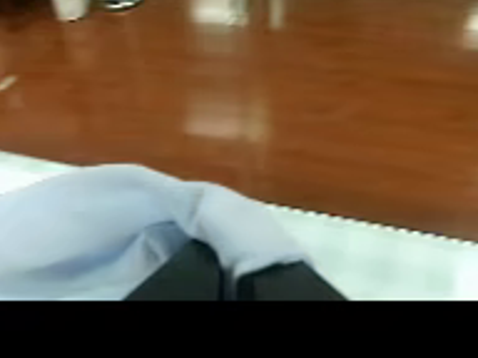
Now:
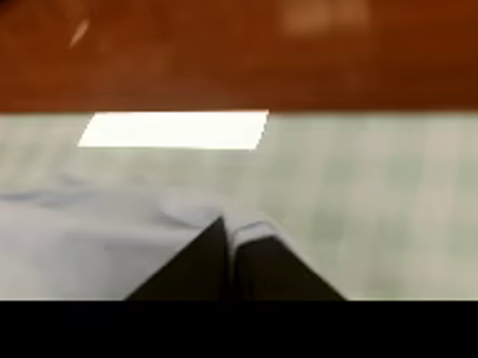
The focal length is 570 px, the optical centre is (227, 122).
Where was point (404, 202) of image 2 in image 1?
[337, 279]
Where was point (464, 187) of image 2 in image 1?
[386, 275]
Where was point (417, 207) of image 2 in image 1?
[347, 285]
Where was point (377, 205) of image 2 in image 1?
hidden
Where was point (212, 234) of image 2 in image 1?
on the gripper
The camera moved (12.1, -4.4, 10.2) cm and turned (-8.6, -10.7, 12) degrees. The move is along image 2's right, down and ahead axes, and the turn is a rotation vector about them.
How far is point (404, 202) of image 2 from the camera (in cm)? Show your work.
In image 1: (337, 279)
Lens distortion: small
With the camera's turn undone = (337, 279) rotated by (8.6, 10.7, -12) degrees = (471, 159)
Parallax in x = 471 - 404 = 67 px
Pixels from centre = 471 - 227 = 244 px
Depth = (focal length * move right - pixels from centre * move ahead) / parallax = (570 * 12.1 - 244 * 10.2) / 67 = (6897 - 2488.8) / 67 = 4408.2 / 67 = 65.8 cm
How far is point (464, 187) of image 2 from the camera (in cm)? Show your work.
In image 1: (386, 275)
Lens distortion: small
With the camera's turn undone = (386, 275) rotated by (8.6, 10.7, -12) degrees = (524, 145)
Parallax in x = 524 - 464 = 60 px
Pixels from centre = 524 - 227 = 297 px
Depth = (focal length * move right - pixels from centre * move ahead) / parallax = (570 * 12.1 - 297 * 10.2) / 60 = (6897 - 3029.4) / 60 = 3867.6 / 60 = 64.5 cm
